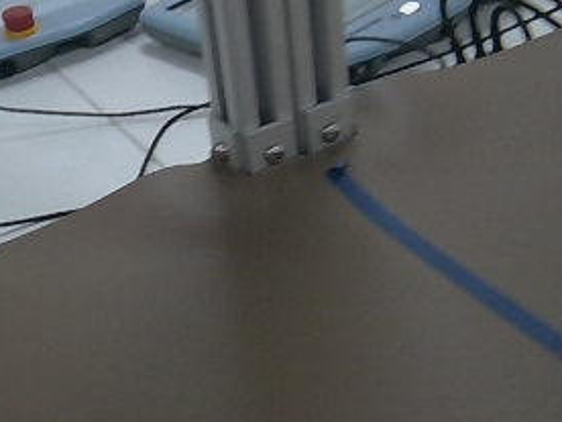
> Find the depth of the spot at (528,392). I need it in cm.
32.5 cm
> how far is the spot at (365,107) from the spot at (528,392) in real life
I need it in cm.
19.4 cm
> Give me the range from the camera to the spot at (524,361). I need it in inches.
13.2 in
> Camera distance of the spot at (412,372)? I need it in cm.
33.6 cm
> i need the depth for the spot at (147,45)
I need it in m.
0.781 m
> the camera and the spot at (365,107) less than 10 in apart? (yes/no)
no
